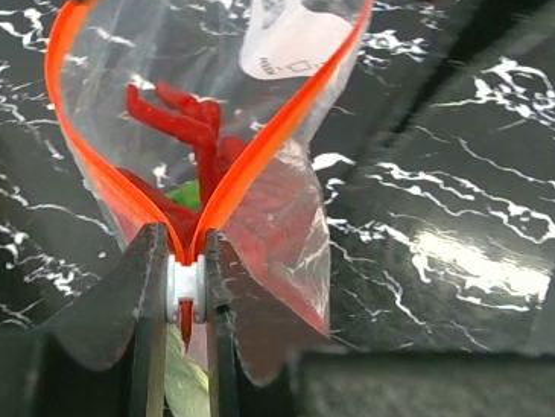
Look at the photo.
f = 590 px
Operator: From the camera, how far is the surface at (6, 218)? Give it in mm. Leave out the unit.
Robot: 464
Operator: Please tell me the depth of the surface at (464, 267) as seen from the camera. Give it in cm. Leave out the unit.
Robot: 43.1
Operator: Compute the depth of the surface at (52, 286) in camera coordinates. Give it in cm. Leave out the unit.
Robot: 43.5
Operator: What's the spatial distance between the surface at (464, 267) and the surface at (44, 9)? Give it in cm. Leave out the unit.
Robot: 46.3
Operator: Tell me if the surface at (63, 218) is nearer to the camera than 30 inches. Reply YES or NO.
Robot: YES.
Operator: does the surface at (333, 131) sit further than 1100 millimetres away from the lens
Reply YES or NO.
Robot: NO.
